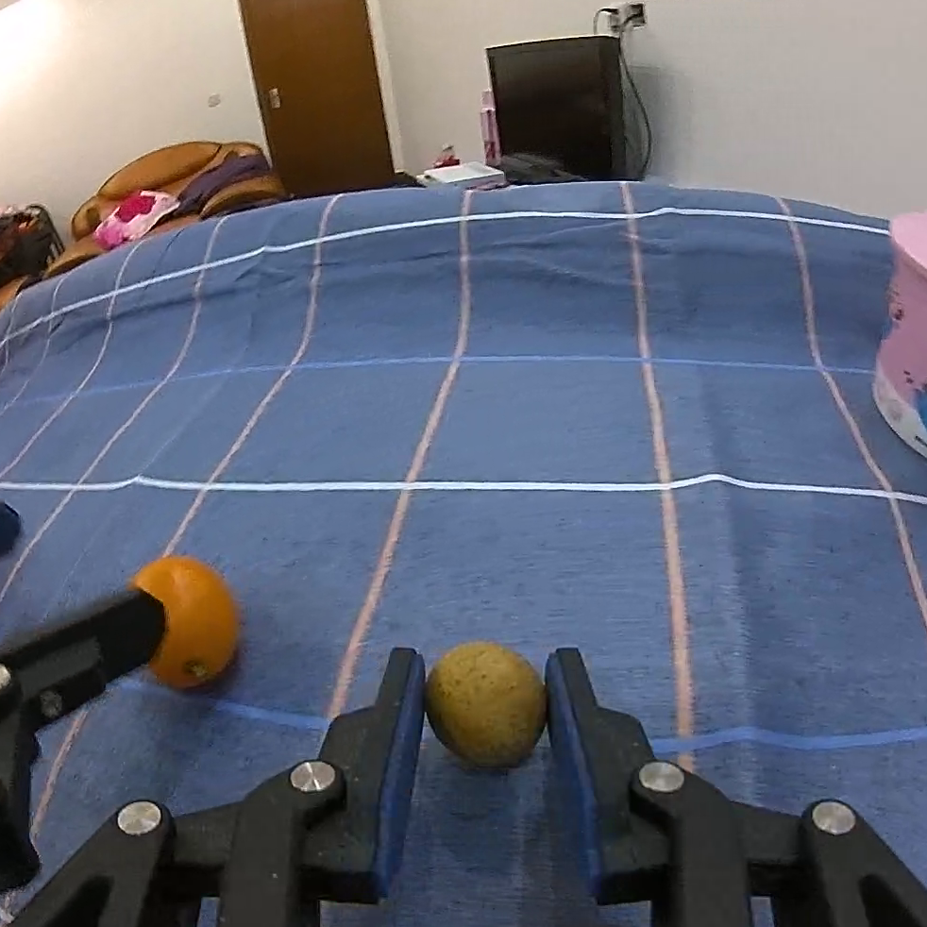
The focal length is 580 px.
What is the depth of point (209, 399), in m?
0.273
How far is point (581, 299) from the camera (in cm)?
27.0
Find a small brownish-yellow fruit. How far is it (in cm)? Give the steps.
Pixel: (485, 699)
Opposite edges: (458, 757), (512, 650)
Span in pixels = √((512 − 458)² + (757 − 650)²) = 120 px
Actual span ≈ 2.5 cm
Distance from the camera = focal length × actual span ÷ span in pixels = 580 × 2.5 ÷ 120 = 12.1 cm
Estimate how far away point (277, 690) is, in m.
0.151
